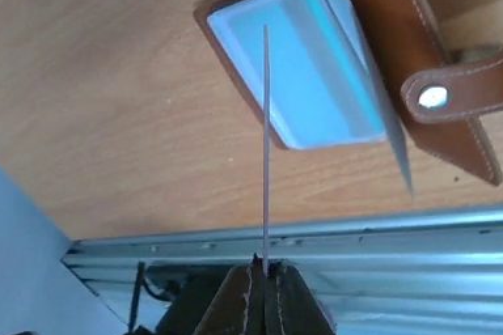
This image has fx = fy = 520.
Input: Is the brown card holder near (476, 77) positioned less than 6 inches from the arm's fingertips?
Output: Yes
